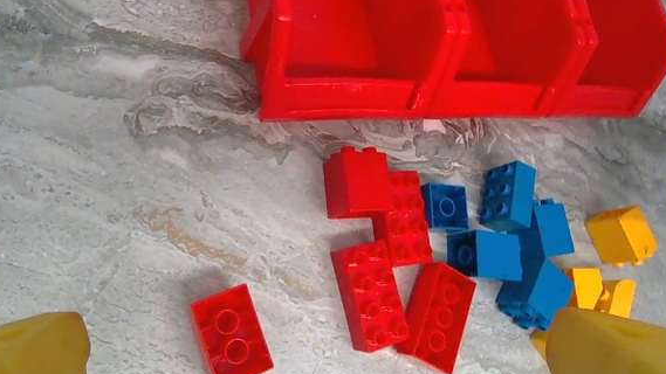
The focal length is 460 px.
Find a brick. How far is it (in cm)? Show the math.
Location: (231, 337)
Endpoints: (203, 348), (262, 328)
Size in the image = √((262 − 203)² + (348 − 328)²) = 62 px
Actual size ≈ 3.2 cm
Depth = focal length × actual size / size in the image = 460 × 3.2 / 62 = 23.7 cm
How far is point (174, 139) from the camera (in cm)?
28.1
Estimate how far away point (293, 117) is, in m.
0.287
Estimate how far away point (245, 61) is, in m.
0.312
